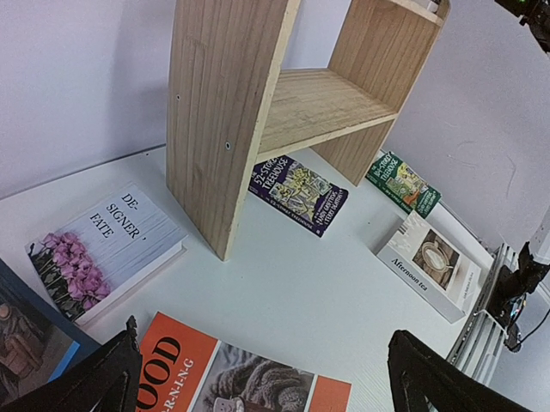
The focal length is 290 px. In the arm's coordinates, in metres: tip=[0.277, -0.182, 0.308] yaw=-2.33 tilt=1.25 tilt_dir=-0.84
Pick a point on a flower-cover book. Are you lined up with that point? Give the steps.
Flower-cover book: pixel (112, 240)
Going straight down, the gripper lands at: (208, 411)
Offset right in the image ~ -0.171 m
Offset up in the image ~ 0.207 m
Image right, in the arm's axes = (cos(yaw), sin(yaw)) = (cos(-2.33), sin(-2.33)) = (-0.688, -0.725)
Image up, in the arm's axes = (-sin(yaw), cos(yaw)) = (0.725, -0.688)
Move = offset right * image right + offset up * image up = -0.171 * (-0.688, -0.725) + 0.207 * (0.725, -0.688) = (0.268, -0.018) m
Target = tip + move = (0.277, -0.182) + (0.268, -0.018) = (0.545, -0.200) m
Distance to move = sqrt(0.268**2 + (-0.018)**2) = 0.269 m
Lined up (within 0.02 m)? 0.269 >= 0.02, so no
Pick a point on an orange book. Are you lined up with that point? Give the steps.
Orange book: pixel (173, 360)
Going straight down, the gripper lands at: (208, 411)
Offset right in the image ~ -0.049 m
Offset up in the image ~ 0.055 m
Image right, in the arm's axes = (cos(yaw), sin(yaw)) = (cos(-2.33), sin(-2.33)) = (-0.688, -0.725)
Image up, in the arm's axes = (-sin(yaw), cos(yaw)) = (0.725, -0.688)
Move = offset right * image right + offset up * image up = -0.049 * (-0.688, -0.725) + 0.055 * (0.725, -0.688) = (0.074, -0.002) m
Target = tip + move = (0.277, -0.182) + (0.074, -0.002) = (0.351, -0.184) m
Distance to move = sqrt(0.074**2 + (-0.002)**2) = 0.074 m
Lined up (within 0.02 m)? 0.074 >= 0.02, so no
